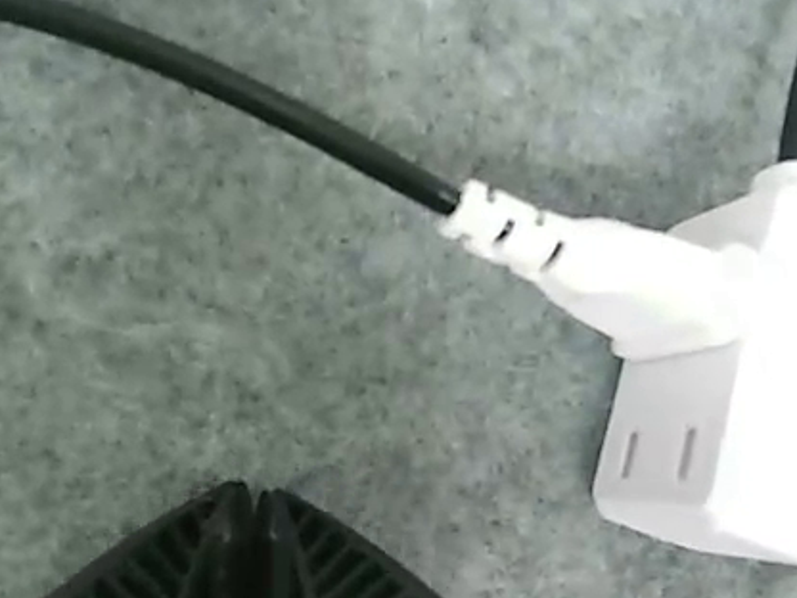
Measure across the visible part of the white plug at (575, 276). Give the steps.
Actual size: about 3.7 cm
Endpoints: (461, 245), (742, 322)
Size in the image = sqrt((742 - 461)^2 + (322 - 245)^2) = 291 px
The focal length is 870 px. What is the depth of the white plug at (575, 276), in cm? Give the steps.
Distance from the camera = focal length * actual size / size in the image = 870 * 3.7 / 291 = 11.1 cm
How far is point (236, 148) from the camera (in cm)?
12.4
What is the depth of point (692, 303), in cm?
11.2
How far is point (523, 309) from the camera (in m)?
0.133
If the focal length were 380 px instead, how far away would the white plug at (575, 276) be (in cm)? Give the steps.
Distance from the camera = focal length * actual size / size in the image = 380 * 3.7 / 291 = 4.8 cm
